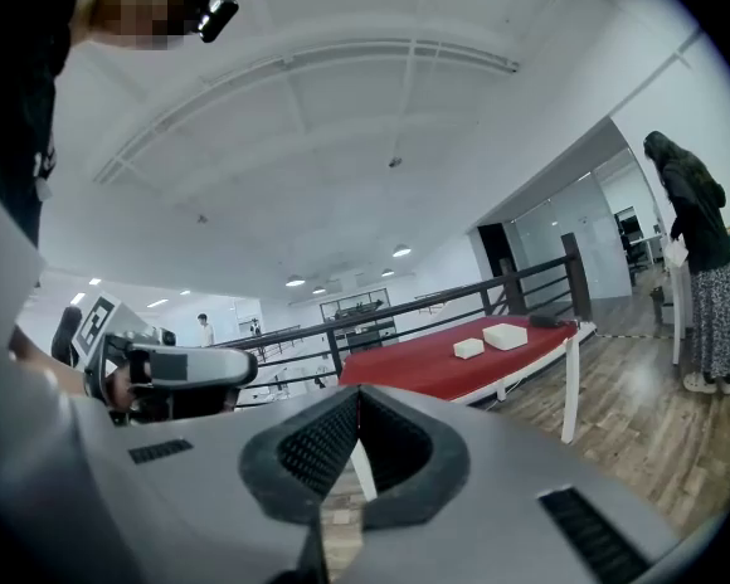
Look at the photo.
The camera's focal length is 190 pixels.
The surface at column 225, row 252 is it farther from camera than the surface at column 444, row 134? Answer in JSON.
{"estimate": true}

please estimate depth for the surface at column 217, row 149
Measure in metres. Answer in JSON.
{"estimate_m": 1.91}

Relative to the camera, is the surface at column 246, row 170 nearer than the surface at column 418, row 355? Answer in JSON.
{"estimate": false}

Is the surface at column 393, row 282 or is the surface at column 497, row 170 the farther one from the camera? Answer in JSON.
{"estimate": "surface at column 393, row 282"}

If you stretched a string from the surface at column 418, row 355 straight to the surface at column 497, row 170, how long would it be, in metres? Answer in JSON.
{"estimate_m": 3.30}

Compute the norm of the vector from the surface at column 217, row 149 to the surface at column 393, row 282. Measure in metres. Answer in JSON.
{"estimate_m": 7.83}

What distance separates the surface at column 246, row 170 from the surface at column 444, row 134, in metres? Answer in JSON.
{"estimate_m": 3.49}

